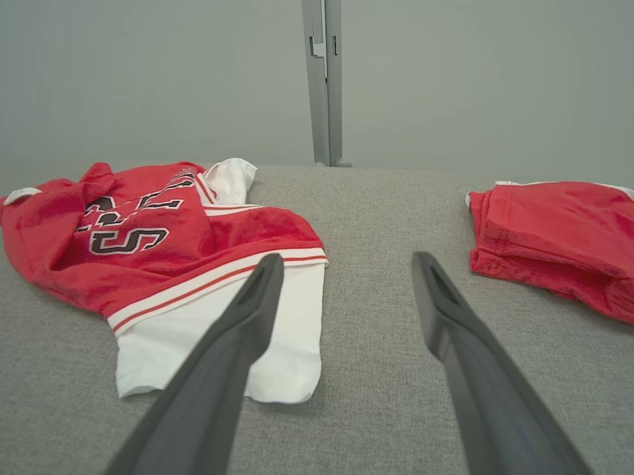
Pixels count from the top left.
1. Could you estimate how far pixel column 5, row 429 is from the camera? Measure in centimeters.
Maybe 18.9 centimeters.
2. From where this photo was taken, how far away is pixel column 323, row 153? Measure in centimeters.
Estimated at 76.7 centimeters.
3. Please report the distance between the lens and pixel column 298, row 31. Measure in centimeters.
It's about 62.7 centimeters away.
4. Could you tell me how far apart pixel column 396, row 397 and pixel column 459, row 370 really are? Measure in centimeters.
Best guess: 13.1 centimeters.
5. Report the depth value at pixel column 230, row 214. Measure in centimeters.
Pixel column 230, row 214 sits about 27.7 centimeters away.
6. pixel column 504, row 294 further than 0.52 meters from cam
nope
